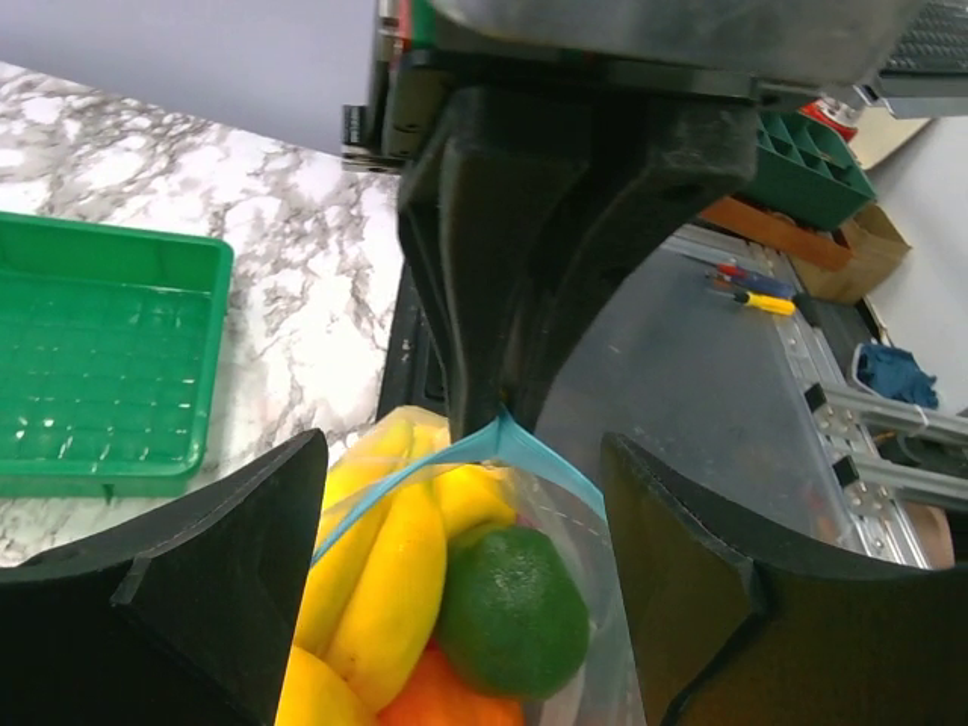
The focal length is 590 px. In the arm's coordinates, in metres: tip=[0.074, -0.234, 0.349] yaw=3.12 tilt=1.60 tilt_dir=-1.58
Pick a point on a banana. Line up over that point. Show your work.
Banana: at (380, 561)
Where the gripper would land: (462, 445)
Error right in the picture ≈ -0.007 m
Error up in the picture ≈ 0.009 m, after correcting for the viewing angle (in raw pixels, the point is below the landing spot)
Picture right, in the arm's axes = (cos(yaw), sin(yaw)) = (cos(3.12), sin(3.12)) = (-1.000, 0.022)
Picture up, in the arm's axes = (-sin(yaw), cos(yaw)) = (-0.022, -1.000)
Move = error right × picture right + error up × picture up = -0.007 × (-1.000, 0.022) + 0.009 × (-0.022, -1.000) = (0.007, -0.009) m
Target = tip + move = (0.074, -0.234) + (0.007, -0.009) = (0.081, -0.243) m
Distance to move = √(0.007² + (-0.009)²) = 0.011 m
Lined up to begin with (within 0.02 m)? 0.011 < 0.02, so yes
